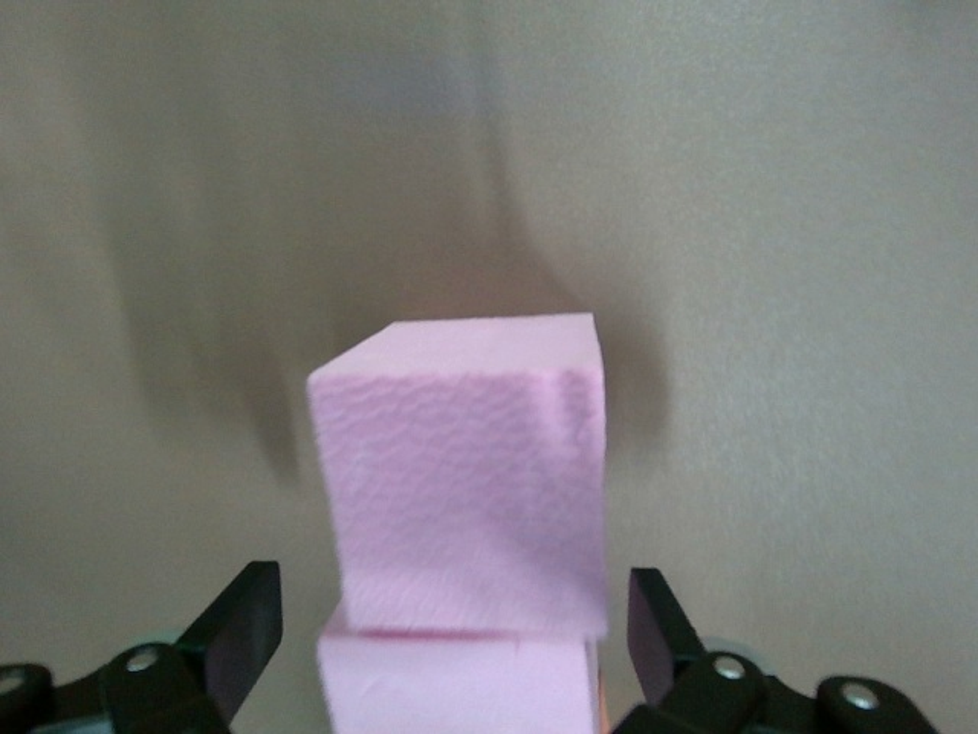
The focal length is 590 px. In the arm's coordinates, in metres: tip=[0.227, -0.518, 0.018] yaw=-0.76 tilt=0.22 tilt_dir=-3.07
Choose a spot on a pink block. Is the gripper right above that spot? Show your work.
Pink block: pixel (460, 428)
Where the gripper would land: (456, 597)
Error right in the image ≈ 0.010 m
Error up in the image ≈ 0.063 m
Image right, in the arm's axes = (cos(yaw), sin(yaw)) = (cos(-0.76), sin(-0.76)) = (0.725, -0.689)
Image up, in the arm's axes = (-sin(yaw), cos(yaw)) = (0.689, 0.725)
Move = error right × image right + error up × image up = 0.010 × (0.725, -0.689) + 0.063 × (0.689, 0.725) = (0.051, 0.039) m
New position = tip + move = (0.227, -0.518) + (0.051, 0.039) = (0.278, -0.479) m
Length of the move = √(0.051² + 0.039²) = 0.064 m
Lined up (within 0.02 m)? 0.064 ≥ 0.02, so no
